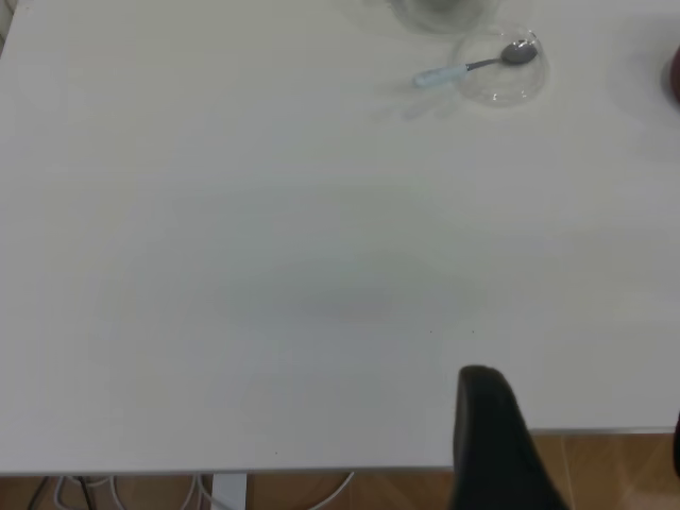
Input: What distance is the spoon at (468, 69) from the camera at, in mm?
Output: Estimated at 598 millimetres.
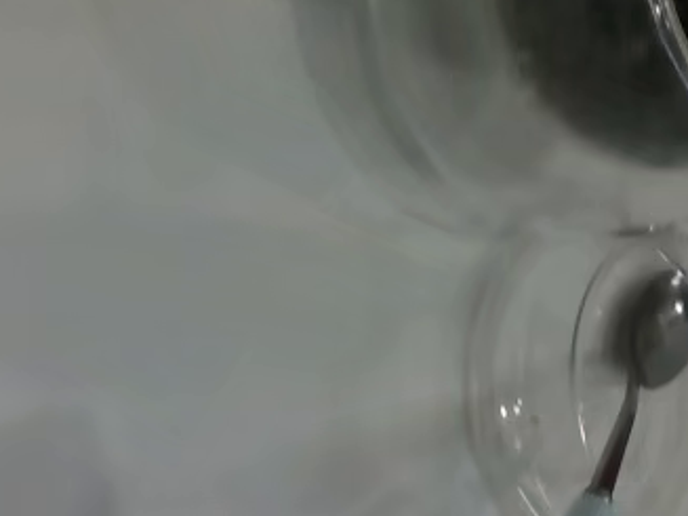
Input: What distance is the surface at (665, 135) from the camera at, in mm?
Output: Estimated at 246 millimetres.
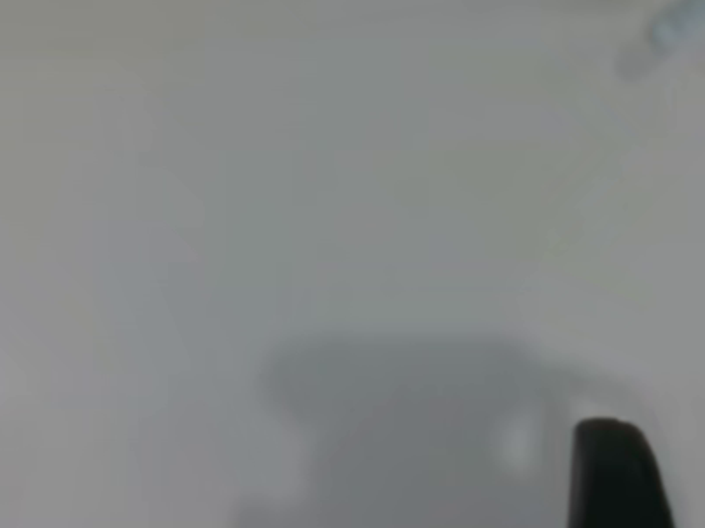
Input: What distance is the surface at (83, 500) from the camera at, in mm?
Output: Estimated at 418 millimetres.
